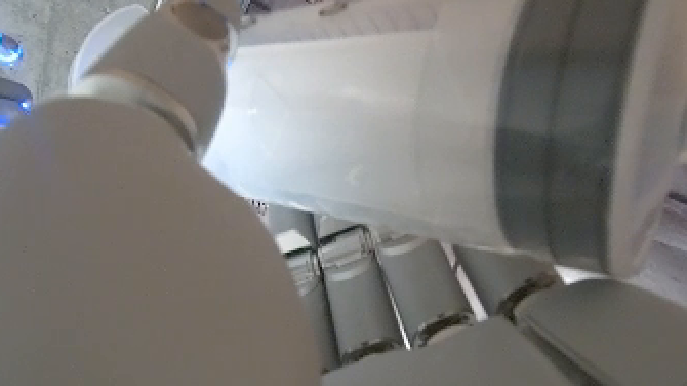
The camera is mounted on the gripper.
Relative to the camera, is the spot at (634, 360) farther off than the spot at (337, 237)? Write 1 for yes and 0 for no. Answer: 0
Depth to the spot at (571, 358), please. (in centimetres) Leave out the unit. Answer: 6.6
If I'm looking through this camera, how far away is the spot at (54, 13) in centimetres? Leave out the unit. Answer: 79.8
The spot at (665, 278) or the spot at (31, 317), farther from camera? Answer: spot at (665, 278)
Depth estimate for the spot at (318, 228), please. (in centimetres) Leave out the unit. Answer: 13.1
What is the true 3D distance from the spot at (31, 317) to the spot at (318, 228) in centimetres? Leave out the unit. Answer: 8.9
